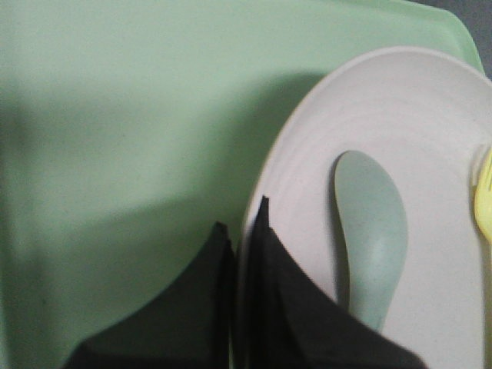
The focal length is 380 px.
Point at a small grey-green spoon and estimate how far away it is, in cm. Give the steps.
Pixel: (371, 211)
Edge pixels: (364, 153), (384, 320)
Apparent span = √((384 - 364)² + (320 - 153)²) = 168 px
Actual span ≈ 8.6 cm
Distance = focal length × actual span / apparent span = 380 × 8.6 / 168 = 19.5 cm
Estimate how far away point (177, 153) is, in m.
0.173
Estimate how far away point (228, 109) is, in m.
0.194
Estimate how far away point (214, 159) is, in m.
0.182
